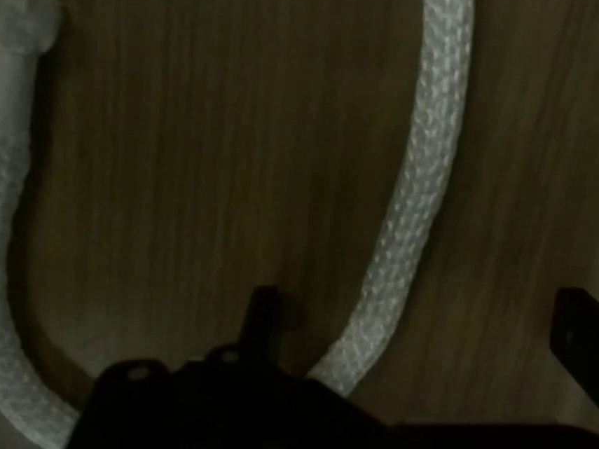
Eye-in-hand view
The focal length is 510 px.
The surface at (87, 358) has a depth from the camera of 17cm.
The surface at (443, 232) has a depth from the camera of 16cm.
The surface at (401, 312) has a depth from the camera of 16cm.
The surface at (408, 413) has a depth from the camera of 17cm.
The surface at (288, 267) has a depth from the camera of 16cm.
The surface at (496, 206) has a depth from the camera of 16cm.
